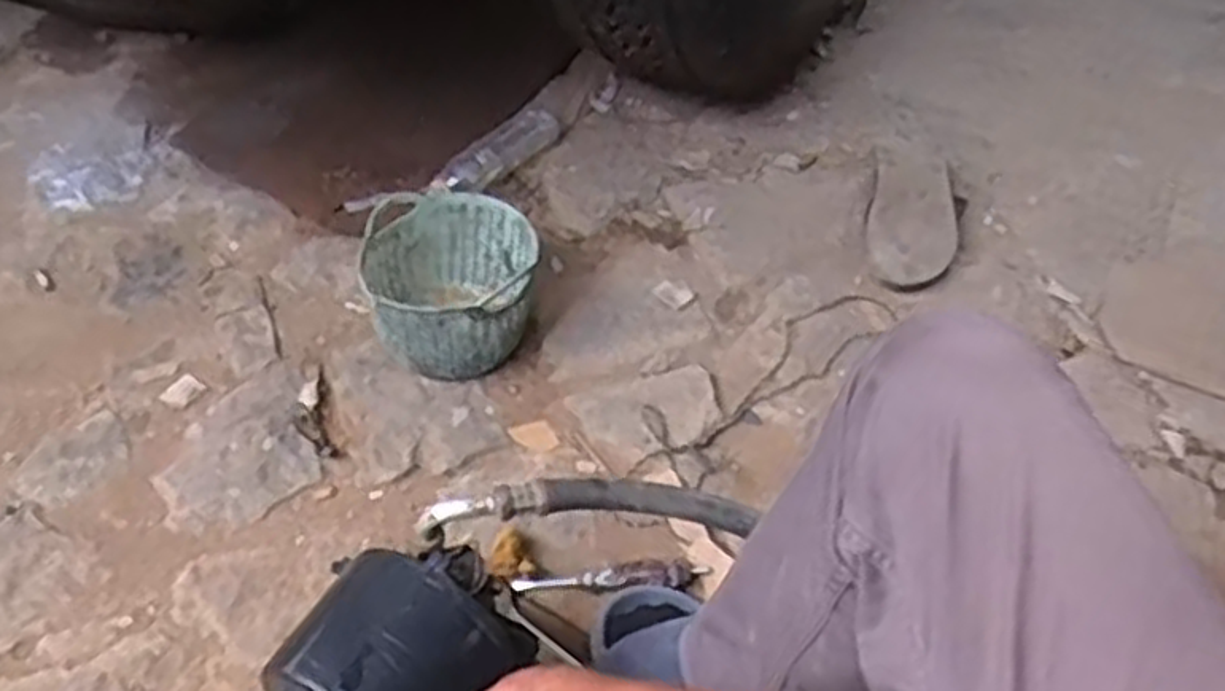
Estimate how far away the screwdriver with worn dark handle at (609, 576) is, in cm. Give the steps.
Opposite edges: (512, 580), (706, 573)
Physical size ≈ 18.2 cm
Size in the image = sqrt((706 - 512)^2 + (580 - 573)^2) = 194 px
Focal length ≈ 1070 px
Distance = focal length * physical size / size in the image = 1070 * 18.2 / 194 = 100.4 cm
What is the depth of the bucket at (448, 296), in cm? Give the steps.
Opposite edges: (448, 191), (448, 380)
Physical size ≈ 20.6 cm
Size in the image = 380 - 191 = 189 px
Distance = focal length * physical size / size in the image = 1070 * 20.6 / 189 = 116.6 cm
